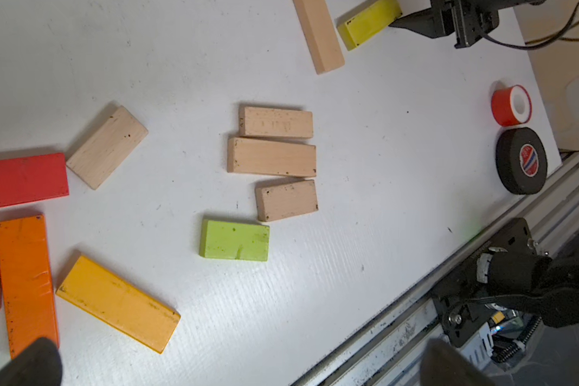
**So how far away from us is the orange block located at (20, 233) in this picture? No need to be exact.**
about 25 cm

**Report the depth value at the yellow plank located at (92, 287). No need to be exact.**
about 26 cm

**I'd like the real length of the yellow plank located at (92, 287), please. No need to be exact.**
about 9 cm

